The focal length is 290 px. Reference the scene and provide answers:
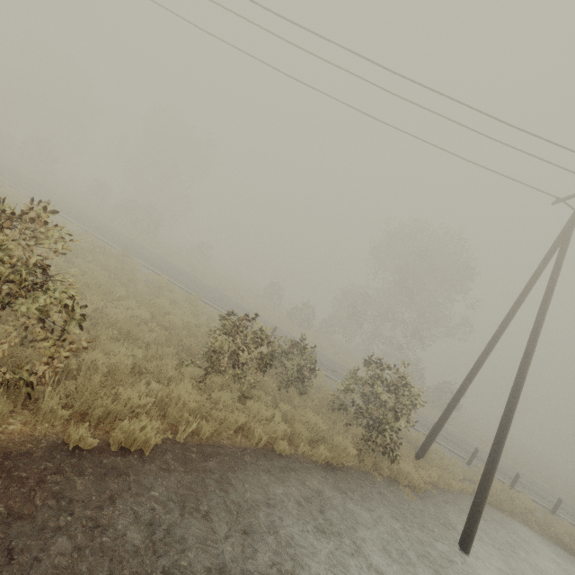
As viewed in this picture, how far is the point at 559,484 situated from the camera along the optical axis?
27859mm

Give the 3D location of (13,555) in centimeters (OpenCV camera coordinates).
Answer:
(-261, 255, 274)

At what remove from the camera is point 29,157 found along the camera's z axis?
103 feet

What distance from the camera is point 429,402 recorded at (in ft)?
98.9

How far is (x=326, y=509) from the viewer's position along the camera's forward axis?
5.95 m

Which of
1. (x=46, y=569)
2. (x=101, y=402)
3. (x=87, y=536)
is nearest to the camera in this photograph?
(x=46, y=569)

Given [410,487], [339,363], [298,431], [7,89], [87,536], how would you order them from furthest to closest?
[7,89], [339,363], [410,487], [298,431], [87,536]

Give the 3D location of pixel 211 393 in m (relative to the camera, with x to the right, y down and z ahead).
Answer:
(-1.90, 2.64, 7.20)

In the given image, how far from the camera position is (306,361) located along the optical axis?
10.6 meters

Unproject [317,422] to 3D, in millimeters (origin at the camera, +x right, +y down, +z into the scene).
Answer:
(866, 3891, 8273)

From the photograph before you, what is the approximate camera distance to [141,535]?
3533mm

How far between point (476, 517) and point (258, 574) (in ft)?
22.5

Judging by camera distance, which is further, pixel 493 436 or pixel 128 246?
pixel 493 436

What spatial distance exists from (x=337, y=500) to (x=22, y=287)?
7.10 meters

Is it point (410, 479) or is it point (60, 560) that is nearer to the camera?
point (60, 560)

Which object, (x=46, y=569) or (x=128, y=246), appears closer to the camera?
(x=46, y=569)

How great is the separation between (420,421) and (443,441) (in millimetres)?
1677

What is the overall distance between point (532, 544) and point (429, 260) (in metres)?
25.6

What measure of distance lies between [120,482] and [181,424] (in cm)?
164
